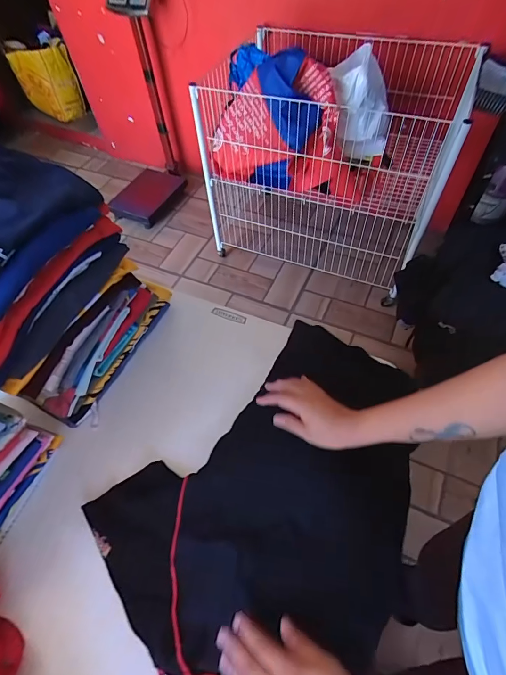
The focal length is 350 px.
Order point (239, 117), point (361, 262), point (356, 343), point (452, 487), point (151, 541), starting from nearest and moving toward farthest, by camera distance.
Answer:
1. point (151, 541)
2. point (452, 487)
3. point (239, 117)
4. point (356, 343)
5. point (361, 262)

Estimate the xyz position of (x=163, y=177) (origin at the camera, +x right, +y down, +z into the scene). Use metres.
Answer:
(-0.533, -0.955, 2.109)

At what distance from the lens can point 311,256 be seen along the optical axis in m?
1.92

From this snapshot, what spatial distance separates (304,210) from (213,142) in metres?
0.71

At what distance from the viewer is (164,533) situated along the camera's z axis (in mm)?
510

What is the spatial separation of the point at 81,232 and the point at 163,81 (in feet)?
5.86

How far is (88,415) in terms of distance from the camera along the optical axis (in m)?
0.61

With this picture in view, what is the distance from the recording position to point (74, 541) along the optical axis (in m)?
0.53

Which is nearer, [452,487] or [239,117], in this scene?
[452,487]

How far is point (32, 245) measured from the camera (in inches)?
16.84

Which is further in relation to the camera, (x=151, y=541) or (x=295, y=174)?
(x=295, y=174)

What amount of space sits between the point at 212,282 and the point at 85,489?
1.29 m

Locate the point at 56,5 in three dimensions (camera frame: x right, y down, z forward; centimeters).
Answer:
(-103.1, -173.8, 185.2)

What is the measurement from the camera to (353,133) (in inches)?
48.49

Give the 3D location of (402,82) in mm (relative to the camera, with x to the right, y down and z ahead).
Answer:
(595, -1015, 1406)

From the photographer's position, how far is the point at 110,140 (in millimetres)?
2379

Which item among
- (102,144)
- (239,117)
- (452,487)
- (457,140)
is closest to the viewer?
(457,140)

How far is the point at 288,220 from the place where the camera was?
1920 mm

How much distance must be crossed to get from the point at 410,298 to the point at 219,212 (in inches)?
38.82

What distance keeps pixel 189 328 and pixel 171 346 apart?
0.05 metres

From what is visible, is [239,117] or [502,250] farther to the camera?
[239,117]

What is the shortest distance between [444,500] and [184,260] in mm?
1524

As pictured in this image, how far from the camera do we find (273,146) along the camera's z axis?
50.64 inches
